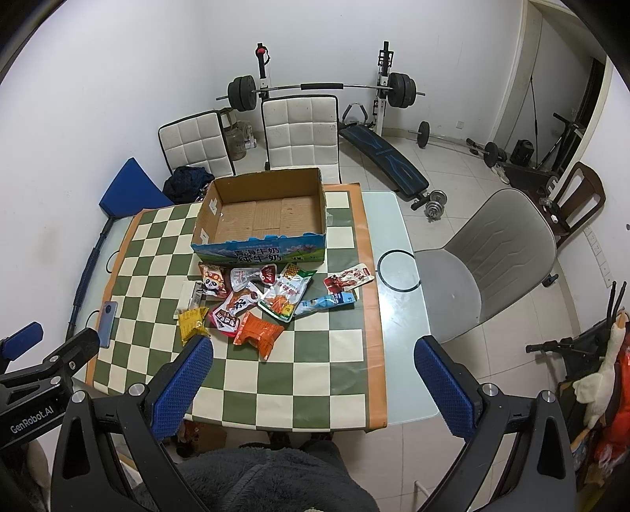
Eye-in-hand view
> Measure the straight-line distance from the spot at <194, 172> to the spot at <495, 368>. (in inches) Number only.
88.7
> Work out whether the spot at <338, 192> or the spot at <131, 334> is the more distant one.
spot at <338, 192>
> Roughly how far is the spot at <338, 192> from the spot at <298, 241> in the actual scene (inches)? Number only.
12.7
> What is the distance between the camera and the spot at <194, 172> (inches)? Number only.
49.9
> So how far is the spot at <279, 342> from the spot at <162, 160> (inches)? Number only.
54.1
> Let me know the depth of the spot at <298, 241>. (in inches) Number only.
22.6
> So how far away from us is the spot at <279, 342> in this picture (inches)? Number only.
21.8
